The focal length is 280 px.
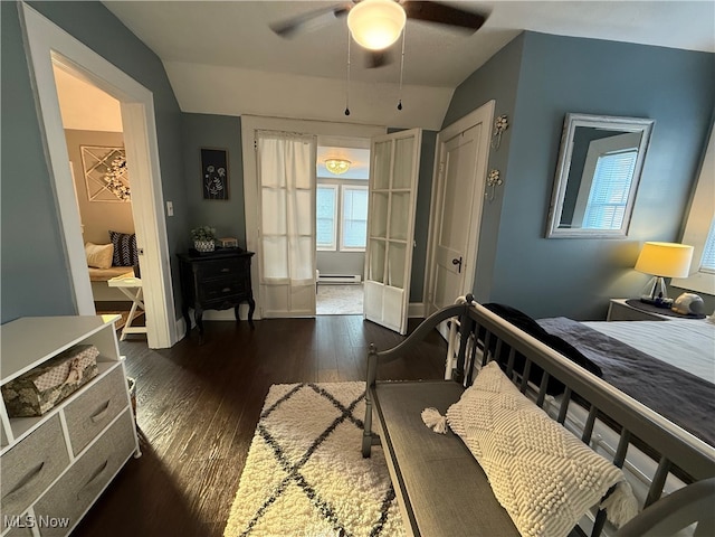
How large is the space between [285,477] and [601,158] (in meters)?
2.99

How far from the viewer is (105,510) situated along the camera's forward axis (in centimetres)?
125

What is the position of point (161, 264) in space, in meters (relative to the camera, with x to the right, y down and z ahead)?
(-1.69, -0.03, 2.44)

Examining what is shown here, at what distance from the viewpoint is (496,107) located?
7.07ft

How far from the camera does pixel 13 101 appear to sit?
1.23 m

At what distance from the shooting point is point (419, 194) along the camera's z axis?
3307 millimetres

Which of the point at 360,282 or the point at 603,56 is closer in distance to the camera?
the point at 603,56

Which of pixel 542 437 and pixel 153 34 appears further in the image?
pixel 153 34

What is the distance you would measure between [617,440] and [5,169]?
2589 mm

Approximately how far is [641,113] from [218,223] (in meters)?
3.86

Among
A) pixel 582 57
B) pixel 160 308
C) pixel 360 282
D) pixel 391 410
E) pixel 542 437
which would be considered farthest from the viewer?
pixel 360 282

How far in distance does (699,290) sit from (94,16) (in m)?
4.66

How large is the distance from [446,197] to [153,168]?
2.72m

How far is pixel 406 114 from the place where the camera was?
3.03 m

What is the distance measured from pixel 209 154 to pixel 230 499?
297 cm

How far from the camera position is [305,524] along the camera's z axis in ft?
3.99

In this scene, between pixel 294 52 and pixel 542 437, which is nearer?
pixel 542 437

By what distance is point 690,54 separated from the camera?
2.07 meters

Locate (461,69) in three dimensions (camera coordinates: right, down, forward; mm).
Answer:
(903, -1714, 2441)

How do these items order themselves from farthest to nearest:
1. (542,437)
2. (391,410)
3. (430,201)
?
(430,201)
(391,410)
(542,437)

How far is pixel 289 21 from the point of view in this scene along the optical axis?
1.52 meters

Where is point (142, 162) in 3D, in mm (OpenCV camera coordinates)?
(-1716, -843, 2254)

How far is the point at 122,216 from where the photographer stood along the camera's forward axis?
376 centimetres
